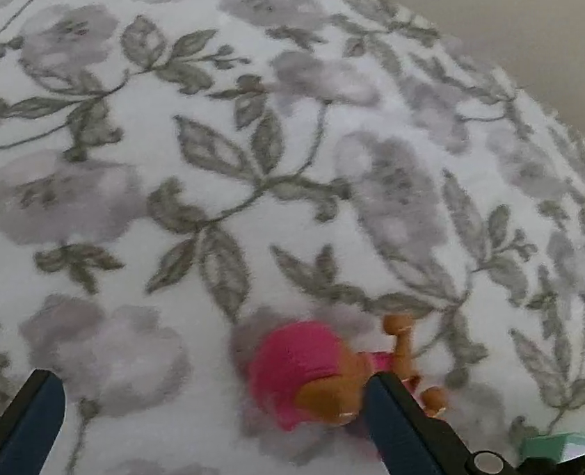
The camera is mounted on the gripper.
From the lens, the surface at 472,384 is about 186 mm away.
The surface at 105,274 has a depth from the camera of 159 mm.
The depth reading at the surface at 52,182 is 166 mm.
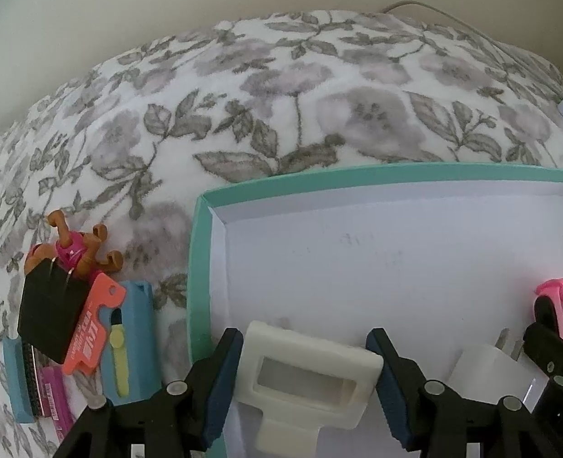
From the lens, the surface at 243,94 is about 198 mm away.
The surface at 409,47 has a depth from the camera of 210 mm.
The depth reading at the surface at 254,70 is 211 mm.
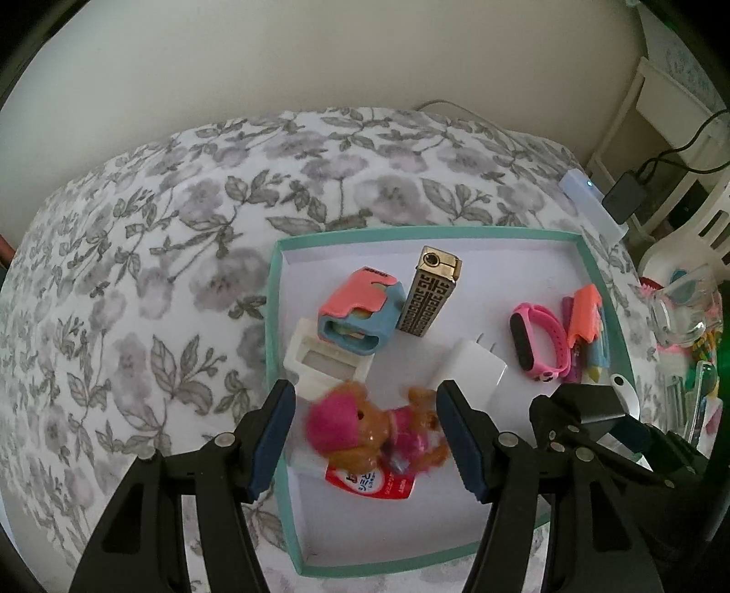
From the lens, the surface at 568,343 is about 175 mm away.
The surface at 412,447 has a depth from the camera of 127 mm.
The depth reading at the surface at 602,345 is 173 mm.
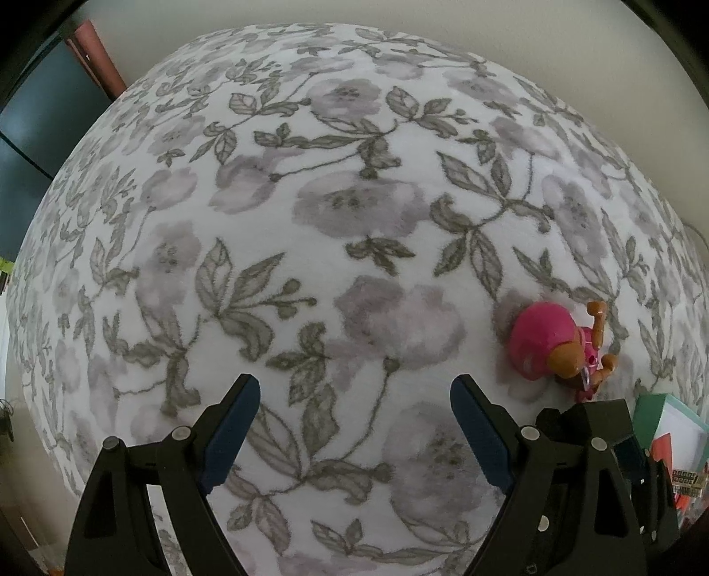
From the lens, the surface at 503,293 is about 135 mm away.
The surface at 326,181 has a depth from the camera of 156 mm.
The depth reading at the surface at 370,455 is 122 mm.
